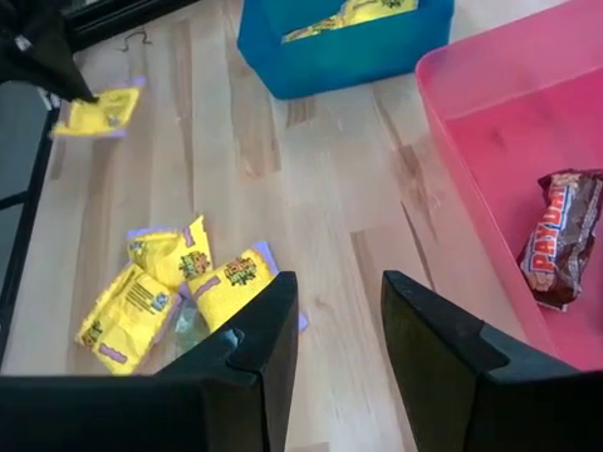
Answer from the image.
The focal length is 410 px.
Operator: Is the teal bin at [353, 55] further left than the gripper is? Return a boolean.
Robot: False
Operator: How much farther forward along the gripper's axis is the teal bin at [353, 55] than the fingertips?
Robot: 11.2 in
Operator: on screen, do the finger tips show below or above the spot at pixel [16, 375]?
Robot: Above
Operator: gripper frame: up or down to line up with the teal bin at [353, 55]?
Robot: Up
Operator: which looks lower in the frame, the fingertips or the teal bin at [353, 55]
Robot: The fingertips
